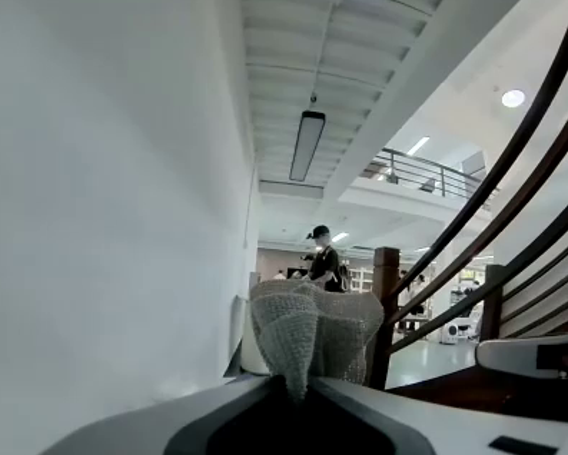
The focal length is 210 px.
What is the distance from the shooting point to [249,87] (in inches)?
76.15

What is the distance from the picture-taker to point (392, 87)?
155.3 cm

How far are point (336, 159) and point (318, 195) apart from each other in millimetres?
1051

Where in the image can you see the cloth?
(309, 325)

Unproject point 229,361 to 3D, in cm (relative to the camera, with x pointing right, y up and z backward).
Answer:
(-55.9, -131.6, -186.0)

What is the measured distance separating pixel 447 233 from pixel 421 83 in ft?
3.708

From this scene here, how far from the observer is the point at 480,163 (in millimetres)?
4745

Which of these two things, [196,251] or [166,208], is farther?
[196,251]

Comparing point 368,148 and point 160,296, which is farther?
point 368,148

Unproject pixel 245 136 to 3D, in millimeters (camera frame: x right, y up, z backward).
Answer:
(-374, 896, -2093)

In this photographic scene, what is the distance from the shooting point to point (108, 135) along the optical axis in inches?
15.52

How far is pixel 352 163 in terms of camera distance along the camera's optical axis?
2.657 m

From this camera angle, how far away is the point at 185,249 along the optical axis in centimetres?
87.5

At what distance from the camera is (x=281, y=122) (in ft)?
7.874

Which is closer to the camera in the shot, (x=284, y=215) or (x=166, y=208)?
(x=166, y=208)

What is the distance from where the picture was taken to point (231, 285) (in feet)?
6.248

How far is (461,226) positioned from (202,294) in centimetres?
142.1

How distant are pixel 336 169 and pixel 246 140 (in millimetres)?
1492
